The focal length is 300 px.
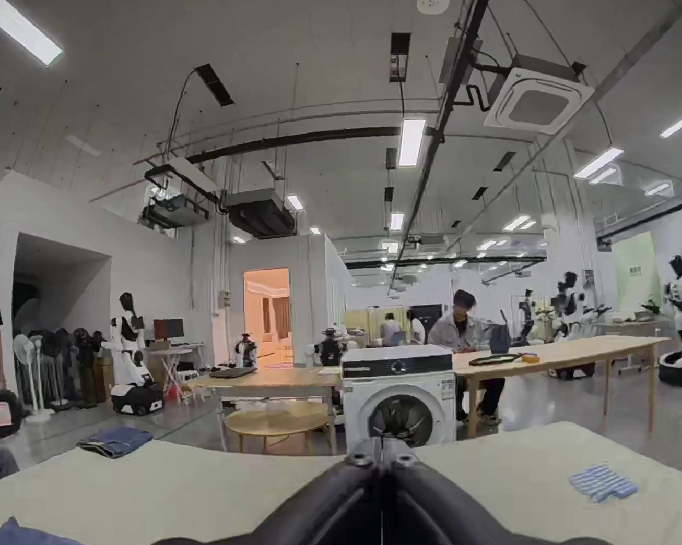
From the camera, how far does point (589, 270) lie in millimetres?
5039

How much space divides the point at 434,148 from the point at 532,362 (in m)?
3.824

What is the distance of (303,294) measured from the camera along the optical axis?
6.685 metres

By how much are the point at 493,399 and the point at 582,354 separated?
1.073 metres

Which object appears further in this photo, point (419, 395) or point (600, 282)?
point (600, 282)

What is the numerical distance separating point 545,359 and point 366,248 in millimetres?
8388

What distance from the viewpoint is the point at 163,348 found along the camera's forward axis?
15.003 ft

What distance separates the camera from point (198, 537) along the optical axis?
1.429 ft

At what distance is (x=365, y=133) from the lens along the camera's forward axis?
4.183 meters

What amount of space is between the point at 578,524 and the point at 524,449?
1.399ft

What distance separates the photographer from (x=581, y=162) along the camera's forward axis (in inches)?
232.06

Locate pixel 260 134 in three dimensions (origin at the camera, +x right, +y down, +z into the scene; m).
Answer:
(-1.863, -3.137, 6.237)

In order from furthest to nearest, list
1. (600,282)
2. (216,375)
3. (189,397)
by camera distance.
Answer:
(600,282)
(189,397)
(216,375)

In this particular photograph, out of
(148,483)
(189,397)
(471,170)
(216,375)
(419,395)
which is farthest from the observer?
(471,170)

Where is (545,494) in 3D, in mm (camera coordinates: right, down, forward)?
(487, 533, 458)

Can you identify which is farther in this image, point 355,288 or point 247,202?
point 355,288

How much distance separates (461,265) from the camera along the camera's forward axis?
8.623m

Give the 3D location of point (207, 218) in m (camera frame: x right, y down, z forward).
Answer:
(-2.971, -1.248, 6.184)

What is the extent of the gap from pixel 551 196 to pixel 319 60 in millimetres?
5716

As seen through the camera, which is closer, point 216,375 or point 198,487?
point 198,487

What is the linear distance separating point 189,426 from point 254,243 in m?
4.870

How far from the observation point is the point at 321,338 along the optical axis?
648.3 cm

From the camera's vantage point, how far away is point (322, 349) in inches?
114.00
